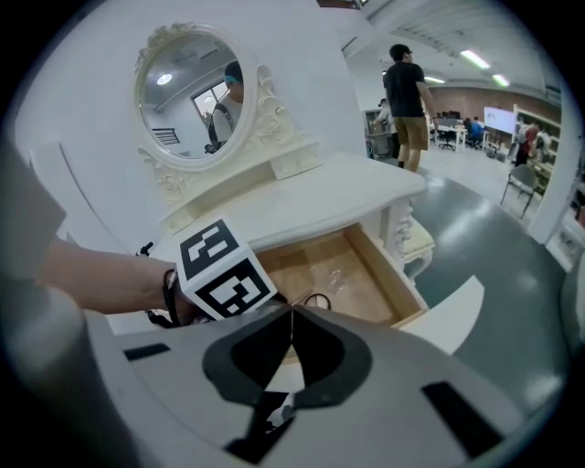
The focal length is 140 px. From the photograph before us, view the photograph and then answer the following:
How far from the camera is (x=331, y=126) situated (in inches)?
19.03

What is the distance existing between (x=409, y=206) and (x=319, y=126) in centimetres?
47.0

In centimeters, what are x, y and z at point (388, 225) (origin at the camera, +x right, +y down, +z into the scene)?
(22.2, -2.7, 28.6)

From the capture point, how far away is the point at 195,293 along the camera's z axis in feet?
0.293

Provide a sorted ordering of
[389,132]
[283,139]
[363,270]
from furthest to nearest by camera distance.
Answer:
[389,132] → [283,139] → [363,270]

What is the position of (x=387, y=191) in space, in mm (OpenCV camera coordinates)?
(164, -80, 211)

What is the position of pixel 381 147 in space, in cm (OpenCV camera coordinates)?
(204.8, -210.0, 259.0)

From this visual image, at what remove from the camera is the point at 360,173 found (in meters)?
0.300

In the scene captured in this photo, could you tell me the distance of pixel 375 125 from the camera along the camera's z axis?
2.421 m

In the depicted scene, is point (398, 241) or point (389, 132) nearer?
point (398, 241)

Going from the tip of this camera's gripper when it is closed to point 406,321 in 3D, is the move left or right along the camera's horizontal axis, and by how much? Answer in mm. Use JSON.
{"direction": "right", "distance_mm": 132}

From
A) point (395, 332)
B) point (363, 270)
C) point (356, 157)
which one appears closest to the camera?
point (395, 332)

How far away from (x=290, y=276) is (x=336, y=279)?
0.110 meters

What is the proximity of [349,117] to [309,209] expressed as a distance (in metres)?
0.570

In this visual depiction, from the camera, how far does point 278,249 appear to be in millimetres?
374

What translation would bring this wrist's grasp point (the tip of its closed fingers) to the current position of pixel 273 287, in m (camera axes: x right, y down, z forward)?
(-0.014, -0.001, 0.028)

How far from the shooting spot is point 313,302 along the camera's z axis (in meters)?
0.243

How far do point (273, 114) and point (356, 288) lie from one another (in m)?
0.597

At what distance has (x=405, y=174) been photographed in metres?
0.236

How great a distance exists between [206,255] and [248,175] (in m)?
0.504

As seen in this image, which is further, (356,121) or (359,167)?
(356,121)

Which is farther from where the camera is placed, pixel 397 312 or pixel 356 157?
pixel 356 157

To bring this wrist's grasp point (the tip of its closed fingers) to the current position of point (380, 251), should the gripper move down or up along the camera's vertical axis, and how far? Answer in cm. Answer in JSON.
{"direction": "up", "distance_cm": 2.8}

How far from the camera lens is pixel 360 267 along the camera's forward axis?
10.91 inches

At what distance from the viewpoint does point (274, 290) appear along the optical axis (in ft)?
0.448

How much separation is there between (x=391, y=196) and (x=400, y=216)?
0.311 ft

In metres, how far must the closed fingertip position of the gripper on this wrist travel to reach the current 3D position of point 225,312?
0.060
